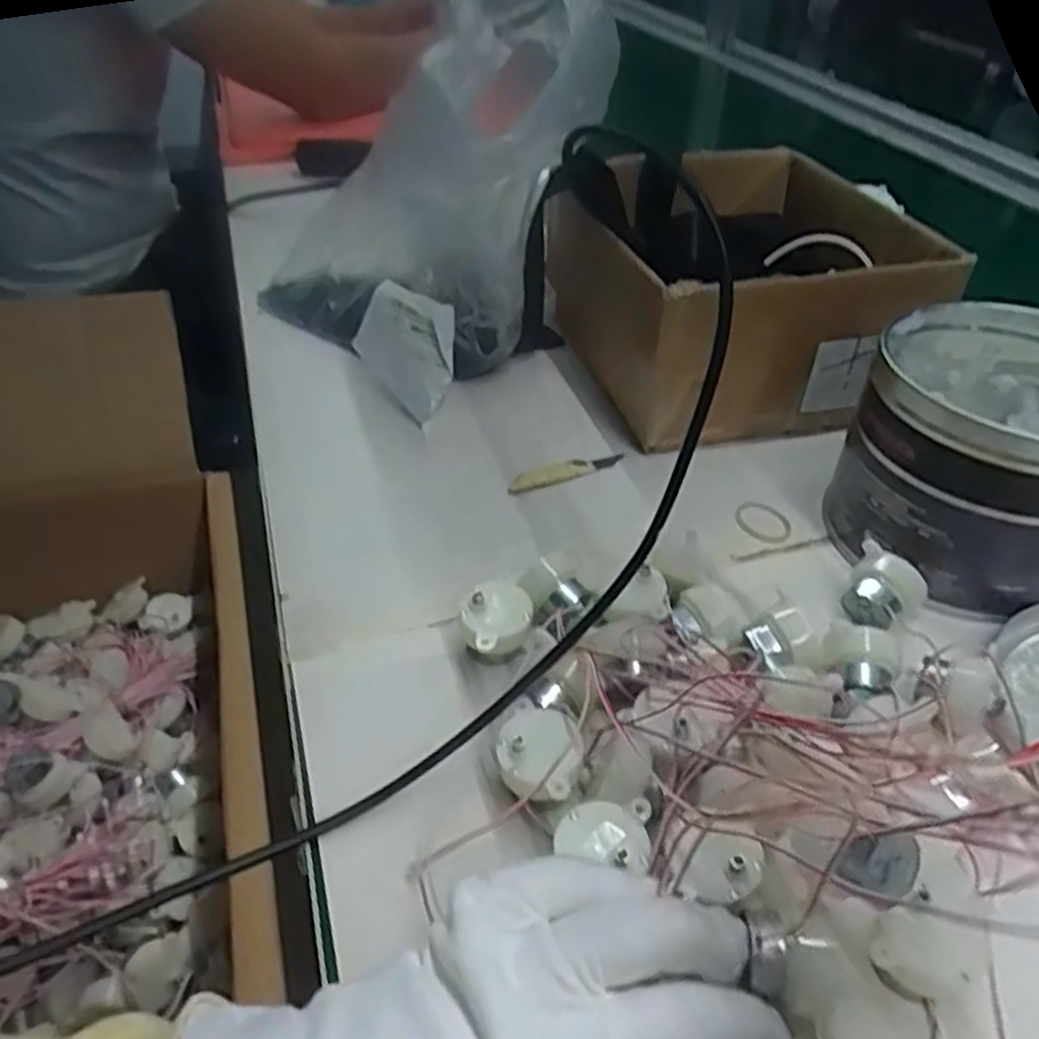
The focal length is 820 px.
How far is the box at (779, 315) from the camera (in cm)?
54.2
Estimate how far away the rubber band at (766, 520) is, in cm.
44.7
